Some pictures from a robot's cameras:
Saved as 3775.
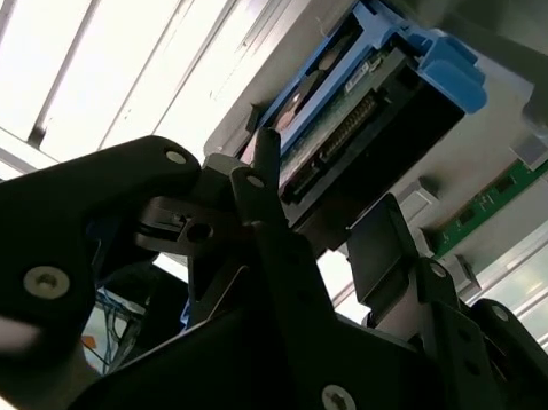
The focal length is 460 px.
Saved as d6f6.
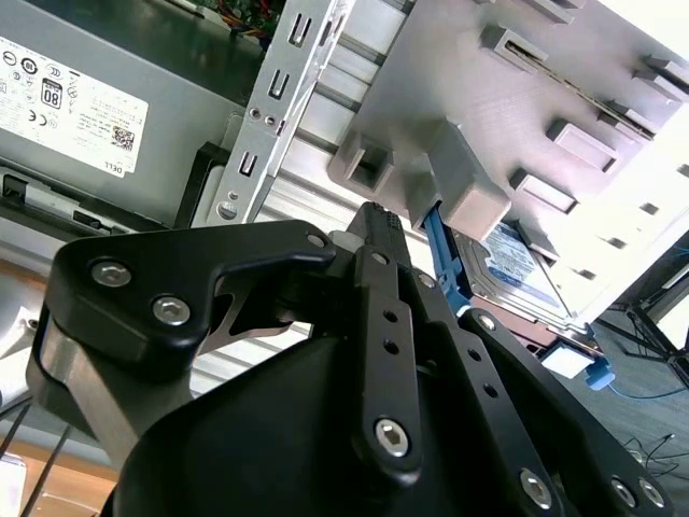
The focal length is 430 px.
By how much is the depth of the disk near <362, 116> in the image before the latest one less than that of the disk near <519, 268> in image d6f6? 18.2 cm
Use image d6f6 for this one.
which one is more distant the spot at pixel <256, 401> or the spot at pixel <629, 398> the spot at pixel <629, 398>
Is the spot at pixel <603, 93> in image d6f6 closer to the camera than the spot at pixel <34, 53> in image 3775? no
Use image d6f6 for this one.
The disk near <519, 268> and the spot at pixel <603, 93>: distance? 15.2 cm
